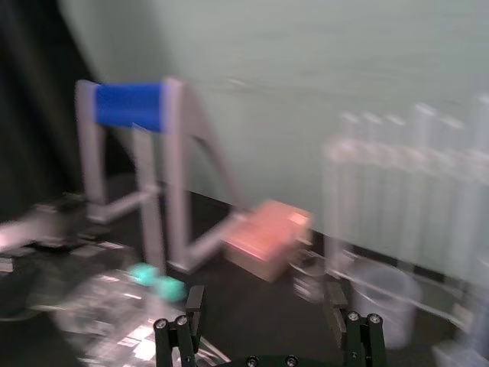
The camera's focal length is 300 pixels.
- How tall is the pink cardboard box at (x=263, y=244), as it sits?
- 0.056 meters.
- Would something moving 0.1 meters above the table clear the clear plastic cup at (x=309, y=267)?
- Yes.
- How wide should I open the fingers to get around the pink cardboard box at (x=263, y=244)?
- 0.087 meters.
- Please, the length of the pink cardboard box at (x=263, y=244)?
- 0.126 meters.
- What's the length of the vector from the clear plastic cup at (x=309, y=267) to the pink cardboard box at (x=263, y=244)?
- 0.070 meters.
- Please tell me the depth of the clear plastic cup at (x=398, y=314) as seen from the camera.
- 0.291 meters.
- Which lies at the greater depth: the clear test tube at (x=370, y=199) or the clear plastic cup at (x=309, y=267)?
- The clear test tube.
